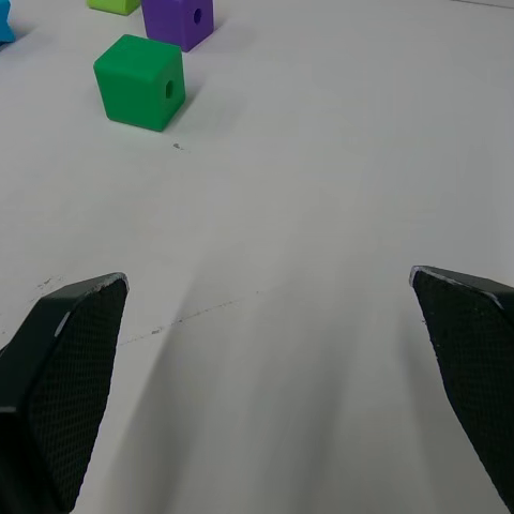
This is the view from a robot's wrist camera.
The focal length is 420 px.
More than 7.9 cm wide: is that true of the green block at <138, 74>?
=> No.
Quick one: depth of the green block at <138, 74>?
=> About 17.2 cm.
